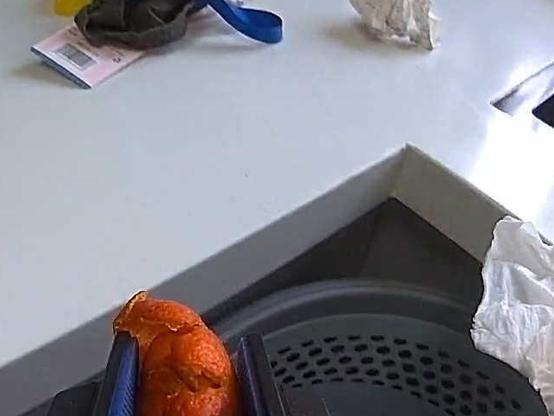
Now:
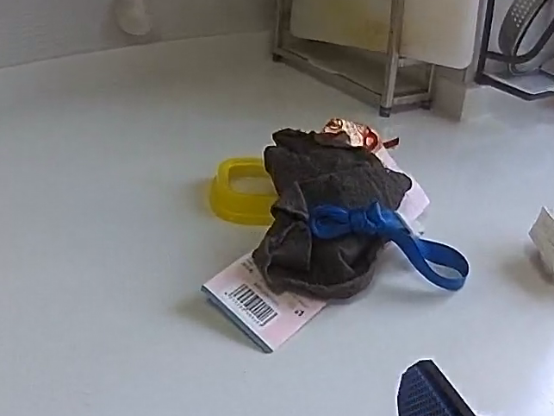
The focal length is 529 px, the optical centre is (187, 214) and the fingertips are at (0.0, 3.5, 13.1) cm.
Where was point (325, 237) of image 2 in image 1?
out of view
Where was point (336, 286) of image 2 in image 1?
[145, 31]
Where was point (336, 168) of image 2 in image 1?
out of view
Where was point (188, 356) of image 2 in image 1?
[14, 97]
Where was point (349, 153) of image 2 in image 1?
out of view
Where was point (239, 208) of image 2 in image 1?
[75, 3]
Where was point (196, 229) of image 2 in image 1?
[40, 24]
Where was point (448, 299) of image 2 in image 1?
[265, 49]
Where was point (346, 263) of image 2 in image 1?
[157, 17]
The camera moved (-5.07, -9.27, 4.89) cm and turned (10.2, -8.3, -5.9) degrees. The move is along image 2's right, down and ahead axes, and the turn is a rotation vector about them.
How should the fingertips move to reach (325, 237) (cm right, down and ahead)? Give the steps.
Match in image 1: out of view, so can't triangulate
Depth by eye ≈ 28.8 cm
Right of the camera ≈ 7.7 cm
Down from the camera ≈ 1.3 cm
From the fingertips = (right, down, depth) − fingertips = (7.7, 1.3, 28.8) − (0.0, 3.5, 13.1) = (7.7, -2.2, 15.7) cm
Is that point where the fingertips would close? no
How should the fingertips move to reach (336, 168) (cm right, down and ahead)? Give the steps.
Match in image 1: out of view, so can't triangulate
Depth by eye ≈ 33.0 cm
Right of the camera ≈ 9.6 cm
Down from the camera ≈ -2.9 cm
From the fingertips = (right, down, depth) − fingertips = (9.6, -2.9, 33.0) − (0.0, 3.5, 13.1) = (9.6, -6.4, 19.9) cm
Is that point where the fingertips would close? no
